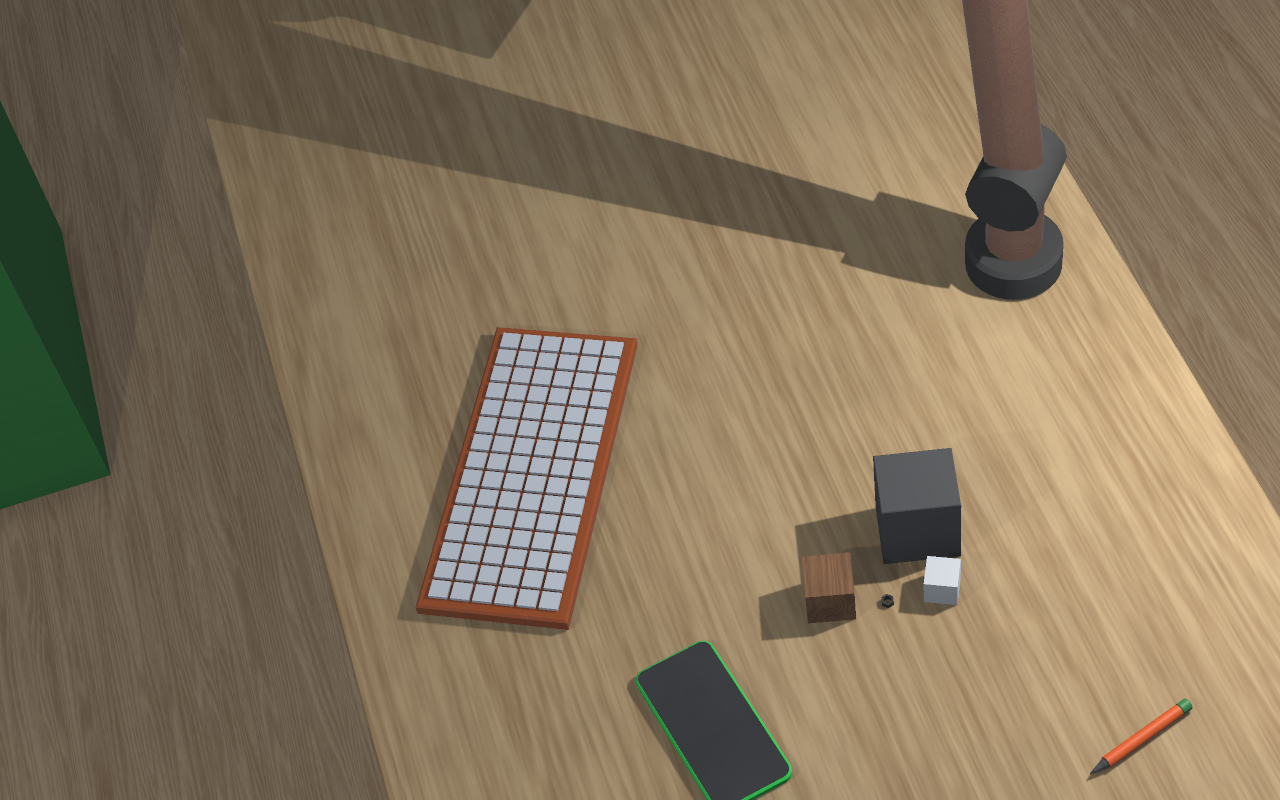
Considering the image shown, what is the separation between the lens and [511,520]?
190.7 centimetres

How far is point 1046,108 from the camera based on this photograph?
2996mm

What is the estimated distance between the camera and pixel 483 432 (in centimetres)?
196.9

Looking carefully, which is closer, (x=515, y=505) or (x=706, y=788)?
(x=706, y=788)

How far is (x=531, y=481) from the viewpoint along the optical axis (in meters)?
1.929

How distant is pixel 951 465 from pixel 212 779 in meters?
1.075

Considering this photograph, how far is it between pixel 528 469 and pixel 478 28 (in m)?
0.576

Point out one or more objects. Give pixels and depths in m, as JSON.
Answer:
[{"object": "block", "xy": [942, 580], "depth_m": 1.811}]

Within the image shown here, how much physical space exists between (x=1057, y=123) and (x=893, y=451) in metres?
1.176

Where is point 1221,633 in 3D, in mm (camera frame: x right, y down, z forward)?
(461, 185, 1785)

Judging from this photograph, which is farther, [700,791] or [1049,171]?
[1049,171]

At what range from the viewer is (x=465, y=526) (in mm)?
1908

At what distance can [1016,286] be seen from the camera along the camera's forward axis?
1.993 m

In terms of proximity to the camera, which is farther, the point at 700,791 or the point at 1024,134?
the point at 1024,134

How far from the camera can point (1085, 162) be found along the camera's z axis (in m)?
2.930

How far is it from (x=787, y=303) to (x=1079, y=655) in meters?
0.441

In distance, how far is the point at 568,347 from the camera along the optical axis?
2.015m

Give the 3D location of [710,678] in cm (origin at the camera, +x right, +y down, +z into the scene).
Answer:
(5.6, 22.3, 180.2)
